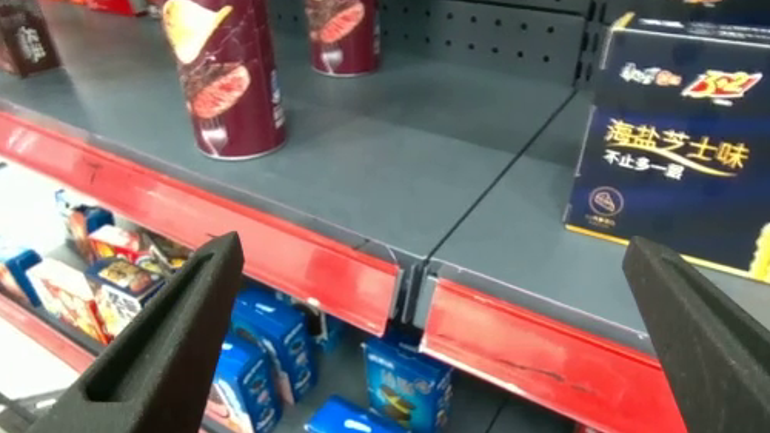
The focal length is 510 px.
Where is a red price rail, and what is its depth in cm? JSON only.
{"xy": [528, 347], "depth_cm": 25.3}
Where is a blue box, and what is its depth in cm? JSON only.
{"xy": [744, 159], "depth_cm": 23.7}
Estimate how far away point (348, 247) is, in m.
0.295
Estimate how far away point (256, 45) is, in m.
0.318
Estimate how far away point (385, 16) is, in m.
0.533
